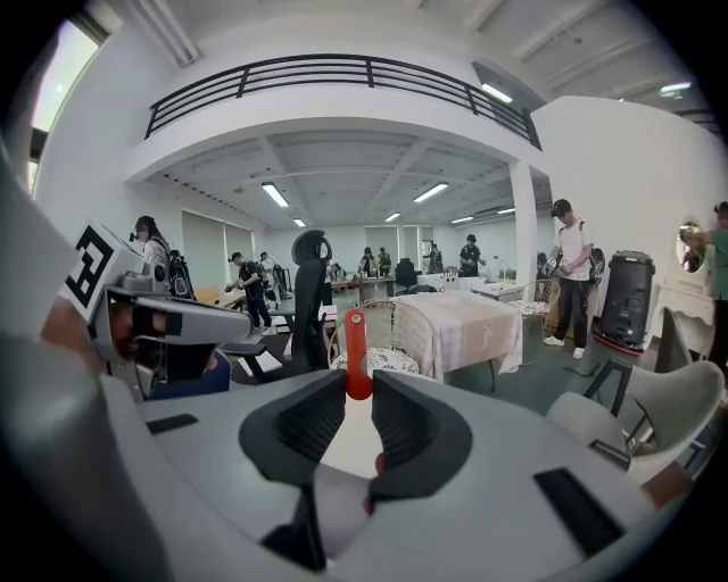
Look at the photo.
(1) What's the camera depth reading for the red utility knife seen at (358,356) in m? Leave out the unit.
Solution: 0.10
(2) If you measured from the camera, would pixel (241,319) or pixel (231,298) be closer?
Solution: pixel (241,319)
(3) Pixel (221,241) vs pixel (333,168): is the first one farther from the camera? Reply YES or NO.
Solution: YES.
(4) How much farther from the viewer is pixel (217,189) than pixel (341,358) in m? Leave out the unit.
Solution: 1.60
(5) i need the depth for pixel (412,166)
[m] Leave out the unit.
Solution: 2.60
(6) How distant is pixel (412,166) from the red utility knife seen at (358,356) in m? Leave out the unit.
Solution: 3.43
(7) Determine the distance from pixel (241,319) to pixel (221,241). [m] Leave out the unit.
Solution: 4.97
